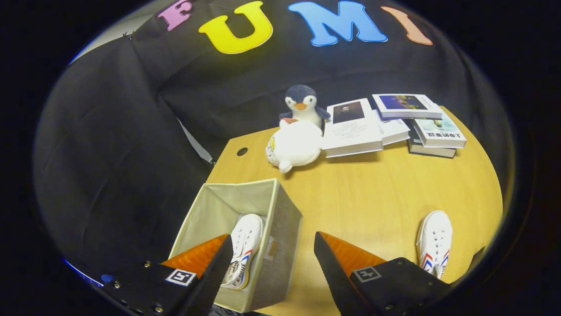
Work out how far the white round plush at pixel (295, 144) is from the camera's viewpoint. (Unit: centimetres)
The white round plush at pixel (295, 144) sits about 45.9 cm away.
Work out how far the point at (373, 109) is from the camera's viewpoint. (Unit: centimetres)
The point at (373, 109) sits about 53.7 cm away.
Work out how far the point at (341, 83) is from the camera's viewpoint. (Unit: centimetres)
The point at (341, 83) sits about 62.9 cm away.
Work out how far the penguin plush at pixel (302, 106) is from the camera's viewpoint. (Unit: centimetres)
The penguin plush at pixel (302, 106) sits about 49.8 cm away.
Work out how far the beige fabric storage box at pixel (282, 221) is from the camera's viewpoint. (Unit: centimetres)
The beige fabric storage box at pixel (282, 221) sits about 25.8 cm away.
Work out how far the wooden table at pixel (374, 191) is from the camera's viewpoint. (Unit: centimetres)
The wooden table at pixel (374, 191) sits about 35.1 cm away.
